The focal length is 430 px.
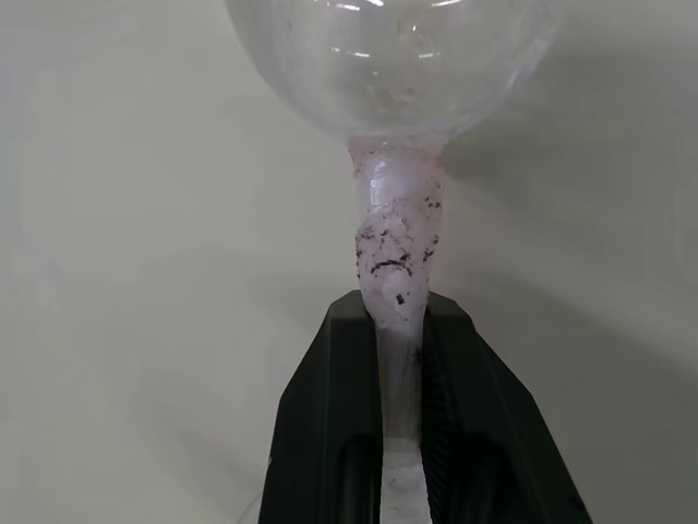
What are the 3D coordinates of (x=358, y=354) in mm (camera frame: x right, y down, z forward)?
(2, 14, 68)

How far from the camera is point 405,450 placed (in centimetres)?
7.6

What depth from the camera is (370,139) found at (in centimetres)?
7.6

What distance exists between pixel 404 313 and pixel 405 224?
0.050 feet

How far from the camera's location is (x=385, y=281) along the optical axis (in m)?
0.073

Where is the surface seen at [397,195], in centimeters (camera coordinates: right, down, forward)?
(0.9, -1.1, 7.2)

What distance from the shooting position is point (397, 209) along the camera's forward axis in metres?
0.072

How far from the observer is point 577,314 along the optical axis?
101mm

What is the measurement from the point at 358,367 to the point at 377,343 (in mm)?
11

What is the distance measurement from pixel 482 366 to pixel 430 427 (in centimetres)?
1.4

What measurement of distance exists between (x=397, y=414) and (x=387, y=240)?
1.21 inches

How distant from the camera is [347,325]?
0.240ft

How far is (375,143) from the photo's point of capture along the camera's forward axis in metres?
0.074

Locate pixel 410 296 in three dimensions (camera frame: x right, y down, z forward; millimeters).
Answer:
(11, 6, 74)

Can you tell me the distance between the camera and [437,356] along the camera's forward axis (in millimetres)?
69

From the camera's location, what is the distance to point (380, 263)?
2.88 inches

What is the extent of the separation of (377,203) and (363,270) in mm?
12
